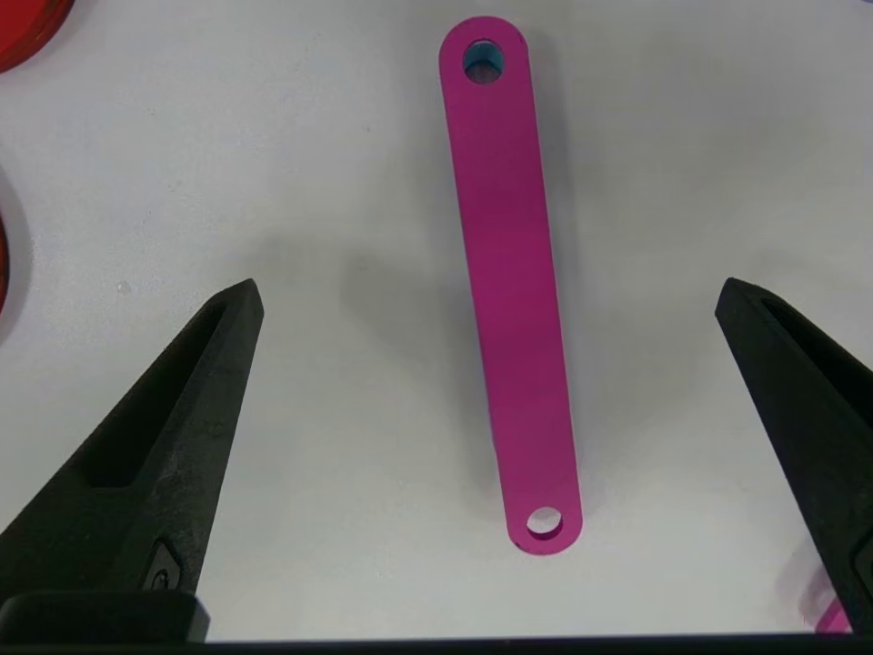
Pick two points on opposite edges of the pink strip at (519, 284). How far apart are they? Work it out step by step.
Real size ≈ 2.0 cm
Endpoints: (471, 290), (556, 280)
Size in pixels = √((556 - 471)² + (290 - 280)²) = 86 px
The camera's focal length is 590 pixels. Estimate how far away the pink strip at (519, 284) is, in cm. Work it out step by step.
Distance = focal length × real size / size in pixels = 590 × 2.0 / 86 = 13.7 cm
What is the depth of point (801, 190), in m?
0.15
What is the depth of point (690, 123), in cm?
14.3
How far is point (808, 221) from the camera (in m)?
0.15
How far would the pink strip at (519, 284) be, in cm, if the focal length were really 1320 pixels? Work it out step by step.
Distance = focal length × real size / size in pixels = 1320 × 2.0 / 86 = 30.7 cm
